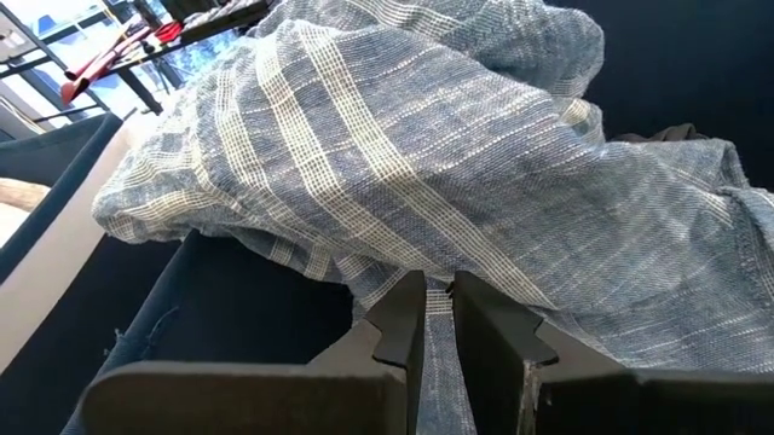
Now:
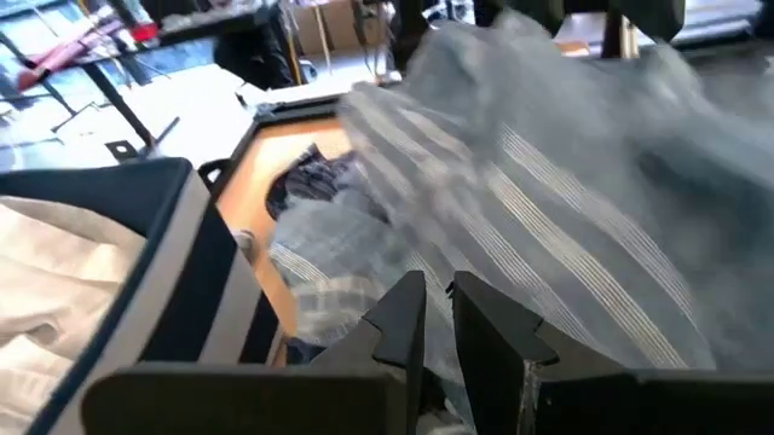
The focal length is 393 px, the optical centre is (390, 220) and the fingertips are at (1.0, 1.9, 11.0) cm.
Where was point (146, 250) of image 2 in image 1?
[45, 205]
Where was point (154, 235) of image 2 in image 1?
[58, 186]
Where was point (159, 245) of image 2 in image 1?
[69, 199]
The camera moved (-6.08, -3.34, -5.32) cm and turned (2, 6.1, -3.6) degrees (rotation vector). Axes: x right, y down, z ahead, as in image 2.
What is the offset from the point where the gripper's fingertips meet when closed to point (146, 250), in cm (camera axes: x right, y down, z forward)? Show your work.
In image 1: (45, 205)
Lens distortion: small
With the camera's turn undone = (45, 205) rotated by (-2, -6.1, 3.6) degrees = (-35, 192)
Parallax in x = -35 - 146 = -181 px
Pixels from centre = -35 - 390 = -425 px
Depth = (focal length × move right - pixels from centre × move ahead) / parallax = (393 × (-6.08) - (-425) × (-5.32)) / (-181) = (-2389.44 - 2261) / (-181) = -4650.44 / (-181) = 25.7 cm
Right of the camera = (x - centre x) × depth / focal length = (146 - 390) × 25.7 / 393 = -16.0 cm
Down from the camera = (y - centre y) × depth / focal length = (250 - 220) × 25.7 / 393 = 2.0 cm
From the fingertips = (right, down, depth) - fingertips = (-16.0, 2.0, 25.7) - (1.0, 1.9, 11.0) = (-17.0, 0.1, 14.7) cm
Is that point where the fingertips would close? no
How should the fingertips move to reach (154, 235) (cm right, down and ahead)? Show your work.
In image 1: (58, 186)
Lens distortion: small
With the camera's turn undone = (58, 186) rotated by (-2, -6.1, 3.6) degrees = (-17, 173)
Parallax in x = -17 - 154 = -171 px
Pixels from centre = -17 - 390 = -407 px
Depth = (focal length × move right - pixels from centre × move ahead) / parallax = (393 × (-6.08) - (-407) × (-5.32)) / (-171) = (-2389.44 - 2165.24) / (-171) = -4554.68 / (-171) = 26.6 cm
Right of the camera ≈ -16.1 cm
Down from the camera ≈ 1.0 cm
From the fingertips = (right, down, depth) - fingertips = (-16.1, 1.0, 26.6) - (1.0, 1.9, 11.0) = (-17.1, -0.9, 15.6) cm
Is that point where the fingertips would close? no
